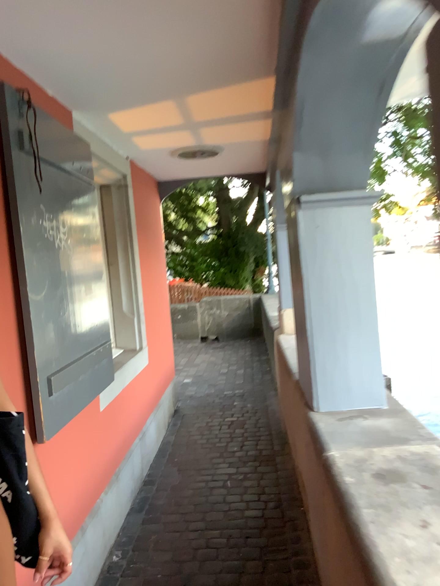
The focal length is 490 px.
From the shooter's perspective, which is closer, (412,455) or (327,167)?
(412,455)

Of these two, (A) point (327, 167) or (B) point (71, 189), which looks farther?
(B) point (71, 189)

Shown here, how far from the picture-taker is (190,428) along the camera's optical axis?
3.98 metres

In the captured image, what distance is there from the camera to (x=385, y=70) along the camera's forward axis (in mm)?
1511

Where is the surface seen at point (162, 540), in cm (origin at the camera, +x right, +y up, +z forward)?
(-28, -127, 244)

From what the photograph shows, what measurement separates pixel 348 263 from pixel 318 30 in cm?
100

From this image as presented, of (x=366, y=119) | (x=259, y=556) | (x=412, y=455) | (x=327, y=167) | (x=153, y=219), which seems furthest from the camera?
(x=153, y=219)

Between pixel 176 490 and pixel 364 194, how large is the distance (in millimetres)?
2047

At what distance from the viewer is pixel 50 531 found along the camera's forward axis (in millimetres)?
1062

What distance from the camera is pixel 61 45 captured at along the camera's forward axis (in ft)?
5.61

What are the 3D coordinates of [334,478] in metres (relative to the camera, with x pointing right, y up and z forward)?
(0.35, -0.59, 1.49)

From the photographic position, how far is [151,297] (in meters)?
4.00

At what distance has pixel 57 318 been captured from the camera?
6.11 ft

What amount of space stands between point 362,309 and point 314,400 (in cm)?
47

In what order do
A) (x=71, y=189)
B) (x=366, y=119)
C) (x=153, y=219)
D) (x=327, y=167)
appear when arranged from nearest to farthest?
(x=366, y=119) → (x=327, y=167) → (x=71, y=189) → (x=153, y=219)

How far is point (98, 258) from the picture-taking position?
252cm

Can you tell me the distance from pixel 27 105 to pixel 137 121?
3.50 feet

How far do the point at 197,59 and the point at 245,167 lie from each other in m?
2.41

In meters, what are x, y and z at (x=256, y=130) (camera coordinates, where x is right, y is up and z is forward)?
(0.24, 0.98, 3.04)

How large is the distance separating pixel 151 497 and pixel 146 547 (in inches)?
18.9

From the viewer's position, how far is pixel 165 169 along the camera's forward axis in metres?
4.26

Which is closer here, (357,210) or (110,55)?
(110,55)

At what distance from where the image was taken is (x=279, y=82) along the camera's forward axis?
176 cm
